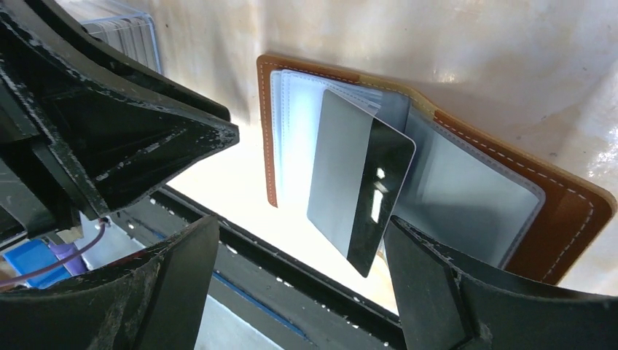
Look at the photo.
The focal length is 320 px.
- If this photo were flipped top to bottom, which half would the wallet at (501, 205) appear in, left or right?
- Right.
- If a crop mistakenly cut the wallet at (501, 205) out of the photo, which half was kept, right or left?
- Left.
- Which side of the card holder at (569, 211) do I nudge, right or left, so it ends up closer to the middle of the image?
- Right.
